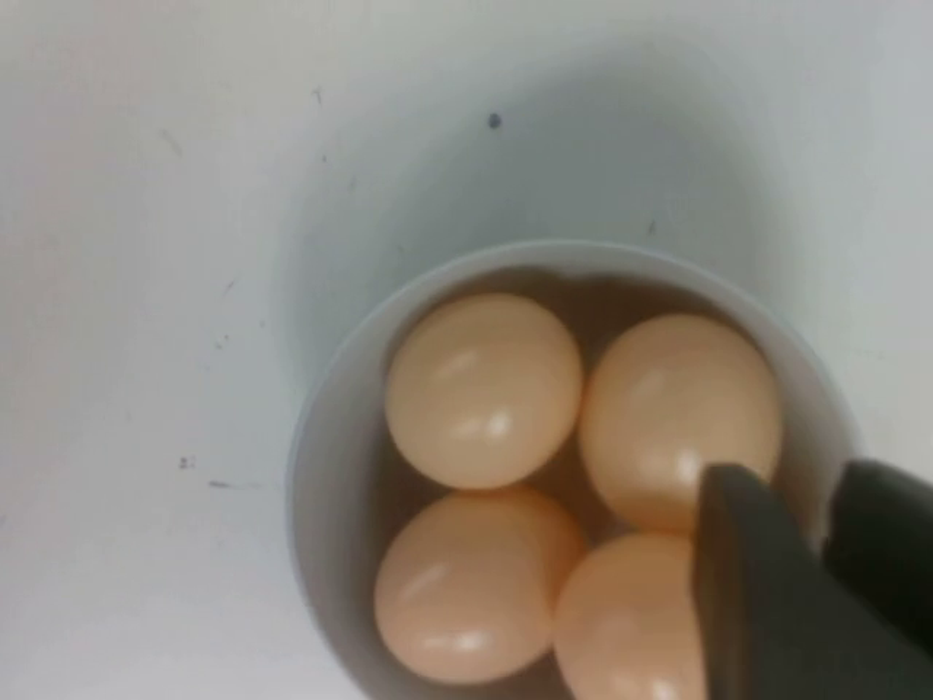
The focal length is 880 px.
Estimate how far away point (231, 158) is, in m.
0.243
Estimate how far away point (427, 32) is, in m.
0.228
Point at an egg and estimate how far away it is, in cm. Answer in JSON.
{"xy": [484, 387], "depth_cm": 19.0}
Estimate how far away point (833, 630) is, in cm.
7.5
